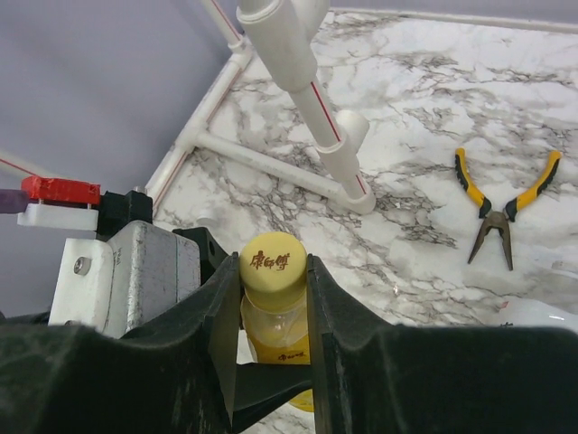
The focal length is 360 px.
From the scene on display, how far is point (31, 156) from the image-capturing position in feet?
1.81

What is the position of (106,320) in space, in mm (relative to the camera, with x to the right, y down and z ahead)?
(-50, 27, 95)

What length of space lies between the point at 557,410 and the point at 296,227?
49.5 cm

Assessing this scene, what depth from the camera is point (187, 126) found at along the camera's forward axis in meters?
0.66

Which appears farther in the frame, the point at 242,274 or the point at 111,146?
the point at 111,146

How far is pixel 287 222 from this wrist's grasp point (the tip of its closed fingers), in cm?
38.4

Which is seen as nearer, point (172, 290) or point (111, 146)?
point (172, 290)

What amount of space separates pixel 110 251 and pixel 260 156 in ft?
1.55

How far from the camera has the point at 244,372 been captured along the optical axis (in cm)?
16.5

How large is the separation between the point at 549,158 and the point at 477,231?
0.12 metres

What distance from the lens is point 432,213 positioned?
450mm

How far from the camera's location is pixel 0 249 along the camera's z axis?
22.38 inches

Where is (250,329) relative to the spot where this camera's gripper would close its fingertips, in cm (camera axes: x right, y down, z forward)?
(-1.4, 3.3, 1.9)

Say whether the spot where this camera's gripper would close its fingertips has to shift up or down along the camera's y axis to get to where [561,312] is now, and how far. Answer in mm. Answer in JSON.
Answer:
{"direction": "down", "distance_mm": 61}

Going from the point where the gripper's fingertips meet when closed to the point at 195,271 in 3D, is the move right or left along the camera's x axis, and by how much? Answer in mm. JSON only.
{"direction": "left", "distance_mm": 25}

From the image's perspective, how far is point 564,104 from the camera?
0.43m

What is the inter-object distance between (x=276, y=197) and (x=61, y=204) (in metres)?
0.46

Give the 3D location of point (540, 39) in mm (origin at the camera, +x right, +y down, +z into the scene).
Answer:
(339, -245, 476)

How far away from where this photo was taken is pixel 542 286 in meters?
0.38

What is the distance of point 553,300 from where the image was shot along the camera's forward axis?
0.37 m

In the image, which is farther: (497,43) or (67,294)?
(497,43)

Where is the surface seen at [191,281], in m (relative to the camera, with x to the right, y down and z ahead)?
(-0.031, 0.019, 0.109)

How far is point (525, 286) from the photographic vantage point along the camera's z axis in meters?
0.38

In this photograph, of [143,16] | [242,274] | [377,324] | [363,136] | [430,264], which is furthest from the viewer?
[143,16]

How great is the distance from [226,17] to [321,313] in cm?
67.0

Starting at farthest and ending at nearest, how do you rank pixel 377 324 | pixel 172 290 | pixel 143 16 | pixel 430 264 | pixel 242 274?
pixel 143 16 > pixel 430 264 > pixel 242 274 > pixel 172 290 > pixel 377 324

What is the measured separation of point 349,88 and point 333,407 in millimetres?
578
